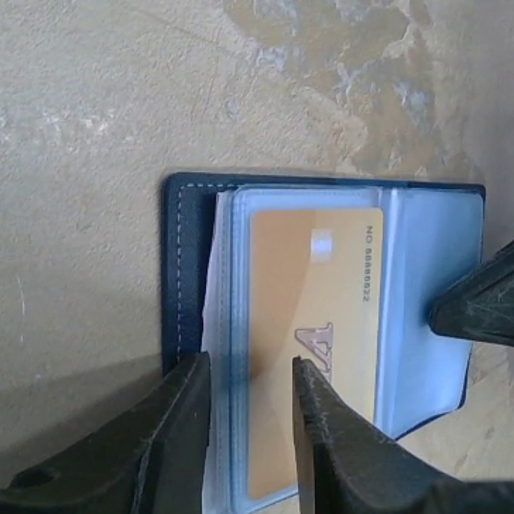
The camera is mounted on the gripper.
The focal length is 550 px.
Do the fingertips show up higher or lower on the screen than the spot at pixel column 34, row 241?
Lower.
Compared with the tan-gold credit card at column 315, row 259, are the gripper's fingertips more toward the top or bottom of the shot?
Bottom.
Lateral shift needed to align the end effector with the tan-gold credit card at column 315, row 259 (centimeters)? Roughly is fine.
2cm right.
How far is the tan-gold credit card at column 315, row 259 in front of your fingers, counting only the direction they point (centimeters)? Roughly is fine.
3cm.
